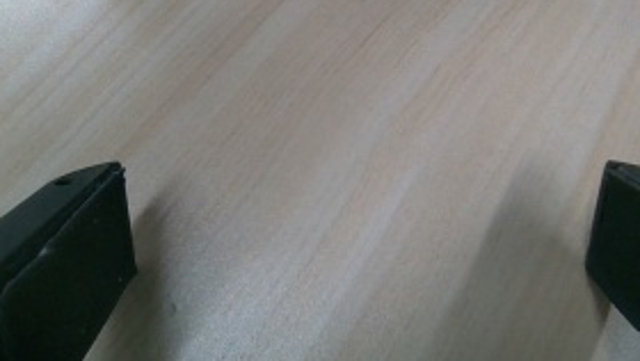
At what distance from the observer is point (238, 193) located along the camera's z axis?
106 mm

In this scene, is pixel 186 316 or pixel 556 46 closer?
pixel 186 316

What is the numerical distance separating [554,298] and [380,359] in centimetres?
3.6

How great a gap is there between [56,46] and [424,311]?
0.106 metres

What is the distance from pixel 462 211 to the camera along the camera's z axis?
0.106 metres

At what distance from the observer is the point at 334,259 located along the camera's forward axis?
0.101 metres

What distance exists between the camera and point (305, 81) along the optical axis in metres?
0.118

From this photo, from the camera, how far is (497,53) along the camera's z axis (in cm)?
12.3

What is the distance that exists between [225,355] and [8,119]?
7.3 centimetres

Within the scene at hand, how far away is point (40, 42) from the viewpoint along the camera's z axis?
0.394ft

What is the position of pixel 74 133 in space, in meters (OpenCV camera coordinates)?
(-0.056, -0.011, 0.110)

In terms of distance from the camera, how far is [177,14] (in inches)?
4.92

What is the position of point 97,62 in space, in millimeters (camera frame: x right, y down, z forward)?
(-54, -29, 118)

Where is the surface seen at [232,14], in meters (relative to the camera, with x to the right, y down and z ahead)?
(-0.023, -0.043, 0.125)

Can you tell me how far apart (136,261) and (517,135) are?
0.087 m

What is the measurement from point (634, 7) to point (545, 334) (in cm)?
9.2

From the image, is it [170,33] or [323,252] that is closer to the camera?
[323,252]

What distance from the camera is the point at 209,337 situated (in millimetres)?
94

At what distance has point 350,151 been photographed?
11.1 centimetres

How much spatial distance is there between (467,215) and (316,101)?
0.042 metres

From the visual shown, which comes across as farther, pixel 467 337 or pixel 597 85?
pixel 597 85
